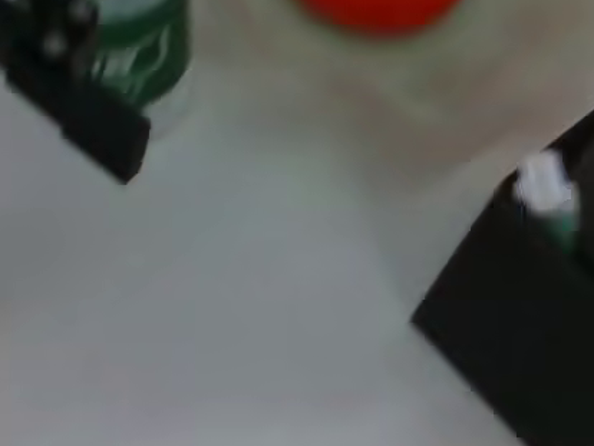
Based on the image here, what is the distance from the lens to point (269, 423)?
0.31 m

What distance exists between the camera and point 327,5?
0.36 m

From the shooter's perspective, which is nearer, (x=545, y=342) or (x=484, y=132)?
(x=545, y=342)

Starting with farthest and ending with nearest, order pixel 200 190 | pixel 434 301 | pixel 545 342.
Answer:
1. pixel 200 190
2. pixel 434 301
3. pixel 545 342

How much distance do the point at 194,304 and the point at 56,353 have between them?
0.05 m

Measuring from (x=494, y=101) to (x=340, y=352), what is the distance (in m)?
0.13

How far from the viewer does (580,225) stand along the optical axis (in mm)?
327

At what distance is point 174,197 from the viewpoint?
341 mm

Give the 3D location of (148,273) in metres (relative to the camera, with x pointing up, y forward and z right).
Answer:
(-0.019, 0.327, -0.056)

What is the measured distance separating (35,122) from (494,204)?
19.8 cm

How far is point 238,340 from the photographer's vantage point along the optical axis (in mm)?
320

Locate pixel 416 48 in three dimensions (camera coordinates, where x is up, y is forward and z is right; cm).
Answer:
(7.6, 37.4, 5.2)

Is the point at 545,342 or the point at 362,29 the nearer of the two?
the point at 545,342

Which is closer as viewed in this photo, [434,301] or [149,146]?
[434,301]

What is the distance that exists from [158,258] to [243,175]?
0.157 feet

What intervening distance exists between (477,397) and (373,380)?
0.124 ft

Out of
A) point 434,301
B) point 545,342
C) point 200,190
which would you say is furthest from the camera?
point 200,190

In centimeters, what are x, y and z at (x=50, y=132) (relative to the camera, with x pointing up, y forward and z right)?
(3.6, 34.7, -9.8)

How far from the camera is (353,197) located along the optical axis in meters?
0.35

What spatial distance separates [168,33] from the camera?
296 millimetres

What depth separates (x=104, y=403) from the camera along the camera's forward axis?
30.6 cm

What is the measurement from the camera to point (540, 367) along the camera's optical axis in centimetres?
27.0

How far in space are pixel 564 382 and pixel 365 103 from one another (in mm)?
150
